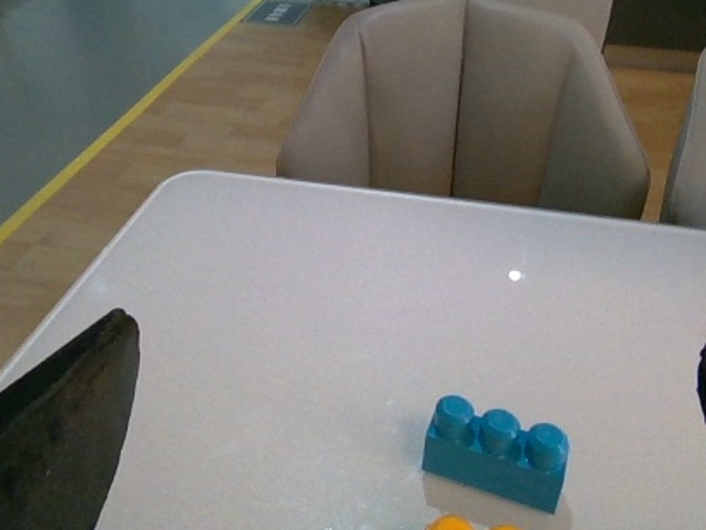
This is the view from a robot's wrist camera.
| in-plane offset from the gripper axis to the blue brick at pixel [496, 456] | 8.4 cm right, 30.4 cm down |
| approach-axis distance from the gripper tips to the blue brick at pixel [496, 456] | 22.6 cm |
